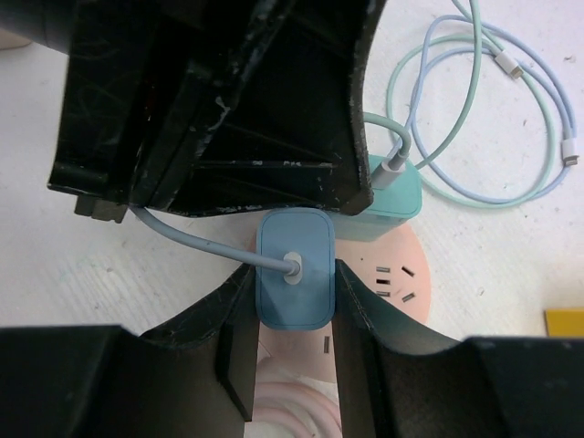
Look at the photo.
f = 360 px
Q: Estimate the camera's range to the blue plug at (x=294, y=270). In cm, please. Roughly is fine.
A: about 12 centimeters
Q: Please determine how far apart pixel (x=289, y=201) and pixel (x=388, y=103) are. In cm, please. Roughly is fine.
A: about 15 centimeters
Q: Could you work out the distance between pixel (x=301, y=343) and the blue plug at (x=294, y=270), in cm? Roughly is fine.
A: about 9 centimeters
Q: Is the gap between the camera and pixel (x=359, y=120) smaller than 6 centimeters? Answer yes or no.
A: no
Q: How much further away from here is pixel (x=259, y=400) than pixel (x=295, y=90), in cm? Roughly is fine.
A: about 11 centimeters
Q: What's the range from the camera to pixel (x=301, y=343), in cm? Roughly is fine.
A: about 20 centimeters
